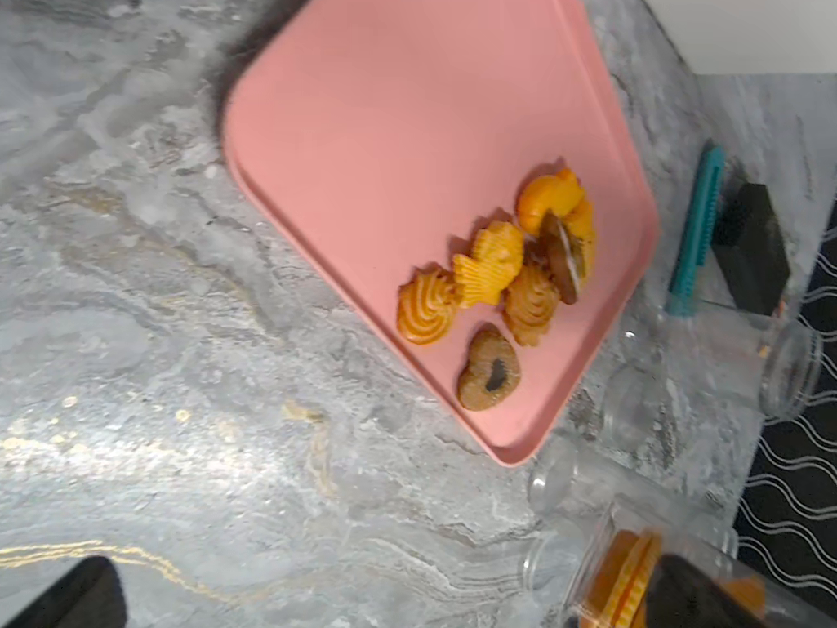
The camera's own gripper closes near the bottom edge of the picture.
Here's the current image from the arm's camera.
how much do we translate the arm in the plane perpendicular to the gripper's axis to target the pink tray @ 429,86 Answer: Right: 1 in, up: 2 in.
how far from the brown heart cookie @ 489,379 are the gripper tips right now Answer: About 10 in.
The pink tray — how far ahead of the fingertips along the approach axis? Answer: About 9 in.
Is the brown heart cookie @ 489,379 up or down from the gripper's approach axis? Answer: Down.
